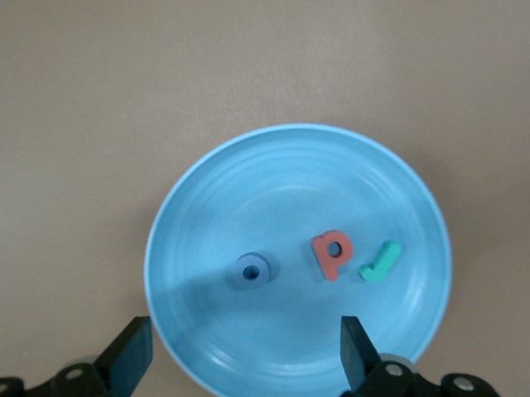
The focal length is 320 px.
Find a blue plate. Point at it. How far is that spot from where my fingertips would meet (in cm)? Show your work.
Where the fingertips would meet: at (247, 323), depth ≈ 16.4 cm
Blue plate: at (280, 185), depth ≈ 21.6 cm
Ahead = object depth - fingertip depth = 21.6 - 16.4 = 5.2 cm
Right of the fingertips ≈ 1.9 cm
Down from the fingertips ≈ -7.3 cm
Straight-line distance = sqrt(ahead^2 + right^2 + down^2) = sqrt(5.2^2 + 1.9^2 + (-7.3)^2) = 9.2 cm
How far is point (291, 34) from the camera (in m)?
0.21
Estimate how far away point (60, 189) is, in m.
0.22
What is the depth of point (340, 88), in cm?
21.4
